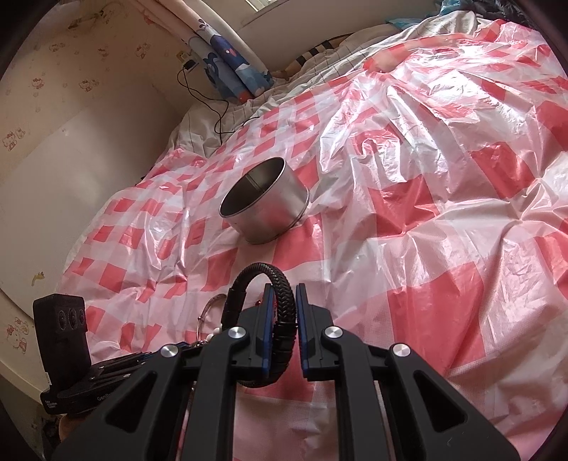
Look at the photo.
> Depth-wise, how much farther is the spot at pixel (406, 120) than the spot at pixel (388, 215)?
43 mm
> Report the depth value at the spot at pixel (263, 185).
286 mm
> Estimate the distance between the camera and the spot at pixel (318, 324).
84 mm
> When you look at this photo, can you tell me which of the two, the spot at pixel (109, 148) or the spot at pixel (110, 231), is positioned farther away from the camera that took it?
the spot at pixel (109, 148)
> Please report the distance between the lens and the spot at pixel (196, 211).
424 mm
